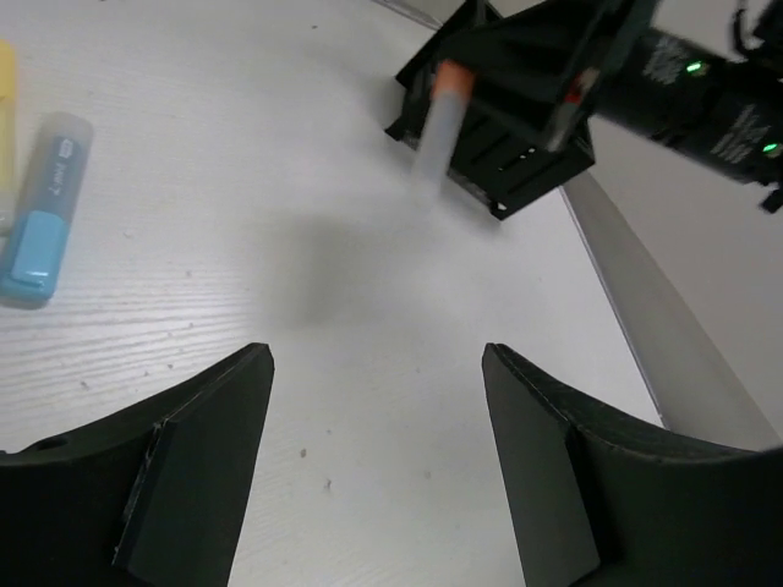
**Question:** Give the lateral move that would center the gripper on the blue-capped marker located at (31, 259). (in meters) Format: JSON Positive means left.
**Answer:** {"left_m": 0.174}

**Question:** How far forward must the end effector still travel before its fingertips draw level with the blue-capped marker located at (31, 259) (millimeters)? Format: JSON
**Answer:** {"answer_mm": 83}

